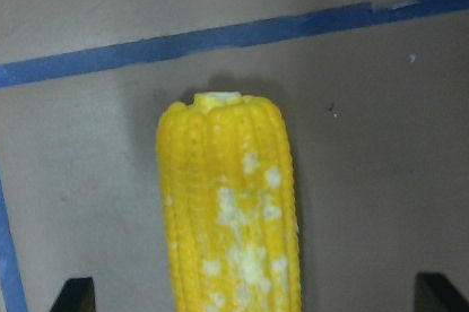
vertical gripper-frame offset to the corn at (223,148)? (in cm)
3.8cm up
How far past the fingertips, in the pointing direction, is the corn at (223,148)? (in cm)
2.9cm
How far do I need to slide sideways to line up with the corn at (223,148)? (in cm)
0.8cm left
